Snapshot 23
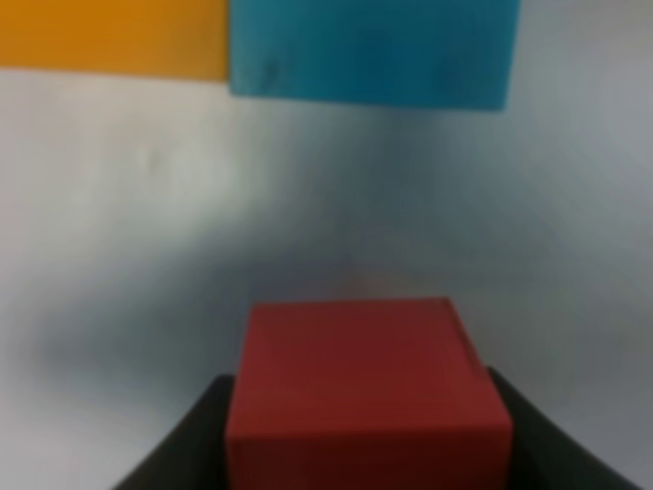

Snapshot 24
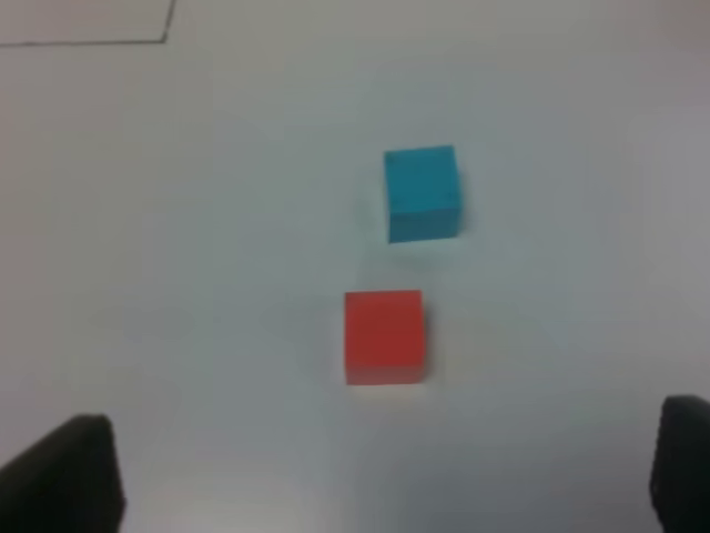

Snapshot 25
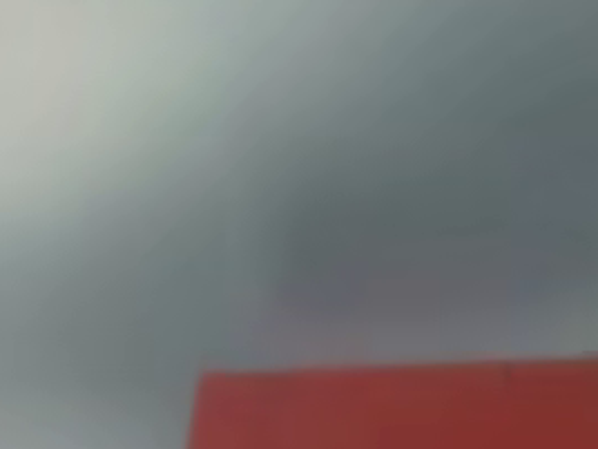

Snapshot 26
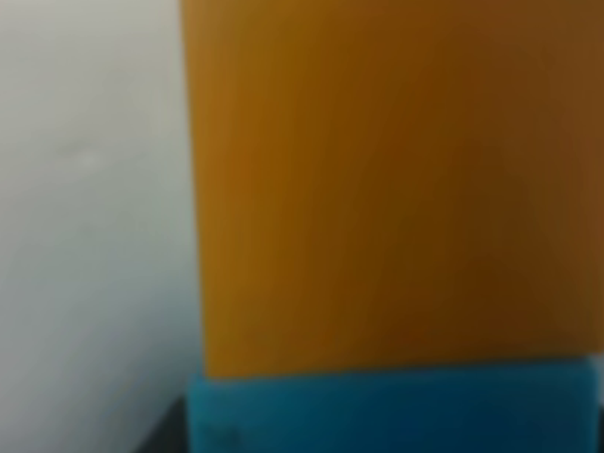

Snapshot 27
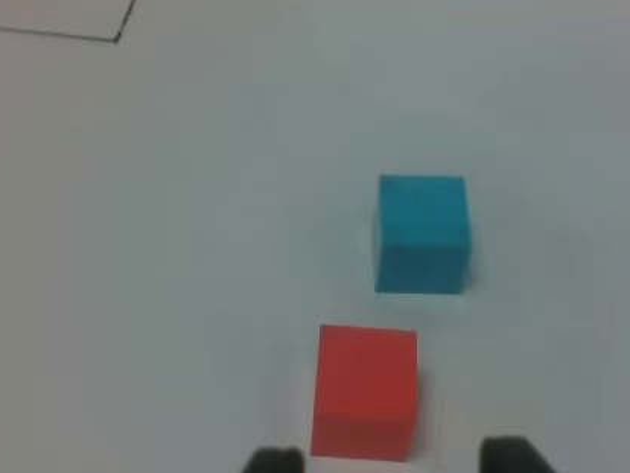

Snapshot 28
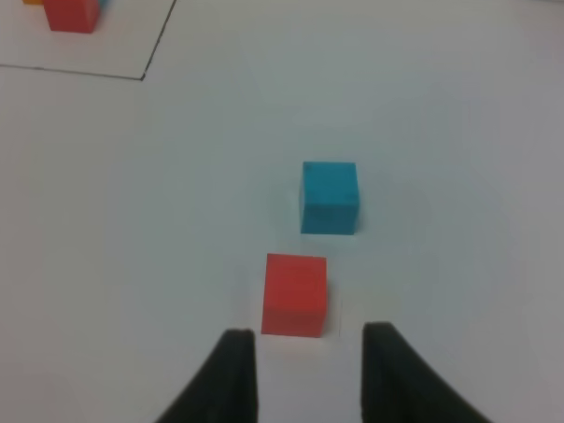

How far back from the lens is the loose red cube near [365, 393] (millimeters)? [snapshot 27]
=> 361 mm
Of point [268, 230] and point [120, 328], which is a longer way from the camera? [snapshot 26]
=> Point [120, 328]
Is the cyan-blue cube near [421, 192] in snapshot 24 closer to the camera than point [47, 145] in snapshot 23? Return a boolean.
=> False
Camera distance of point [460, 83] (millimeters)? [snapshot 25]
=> 149 mm
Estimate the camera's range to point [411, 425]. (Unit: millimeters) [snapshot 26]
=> 91 mm
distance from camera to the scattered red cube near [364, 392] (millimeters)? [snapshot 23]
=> 101 mm
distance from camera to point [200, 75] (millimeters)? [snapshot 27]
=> 525 mm
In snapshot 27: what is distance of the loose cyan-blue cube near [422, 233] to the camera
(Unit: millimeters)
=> 409 mm
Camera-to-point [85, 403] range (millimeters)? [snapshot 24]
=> 364 mm
